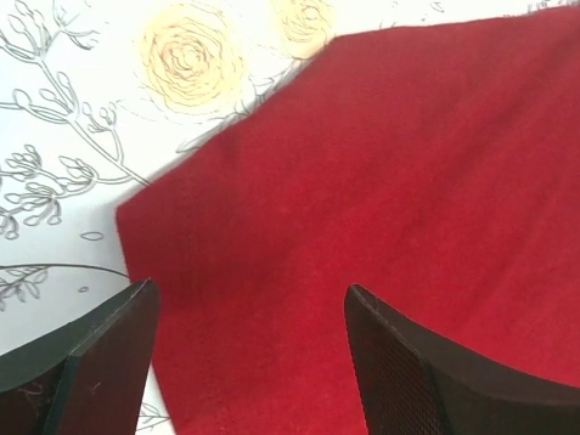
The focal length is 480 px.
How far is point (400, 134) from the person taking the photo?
0.631ft

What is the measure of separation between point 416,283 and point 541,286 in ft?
0.246

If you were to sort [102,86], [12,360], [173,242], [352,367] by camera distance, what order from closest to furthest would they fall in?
[12,360]
[102,86]
[173,242]
[352,367]

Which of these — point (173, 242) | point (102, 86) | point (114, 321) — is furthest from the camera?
point (173, 242)

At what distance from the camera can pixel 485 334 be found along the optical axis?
0.237 metres

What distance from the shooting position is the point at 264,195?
6.97 inches

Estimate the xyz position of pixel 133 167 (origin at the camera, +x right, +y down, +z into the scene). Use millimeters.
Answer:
(-53, -17, 157)

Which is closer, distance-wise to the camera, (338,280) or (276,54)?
(276,54)

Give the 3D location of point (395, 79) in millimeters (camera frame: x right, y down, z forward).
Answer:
(40, -52, 186)

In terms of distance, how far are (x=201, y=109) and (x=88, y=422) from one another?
0.106 metres

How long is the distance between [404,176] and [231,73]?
8.2cm

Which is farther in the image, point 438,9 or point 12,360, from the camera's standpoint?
point 438,9

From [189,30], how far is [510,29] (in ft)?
0.424

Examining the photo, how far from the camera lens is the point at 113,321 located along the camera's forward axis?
10.4 cm

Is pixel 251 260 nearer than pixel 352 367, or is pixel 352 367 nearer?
pixel 251 260

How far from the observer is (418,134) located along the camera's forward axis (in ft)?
0.641

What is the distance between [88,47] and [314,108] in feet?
0.259

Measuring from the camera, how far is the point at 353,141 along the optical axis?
18.5 centimetres

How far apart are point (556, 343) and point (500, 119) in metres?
0.130

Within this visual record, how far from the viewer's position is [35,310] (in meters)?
0.155

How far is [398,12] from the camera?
7.09 inches

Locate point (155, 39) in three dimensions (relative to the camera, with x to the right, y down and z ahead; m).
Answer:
(-0.043, -0.056, 0.150)

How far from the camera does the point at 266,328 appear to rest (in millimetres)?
191
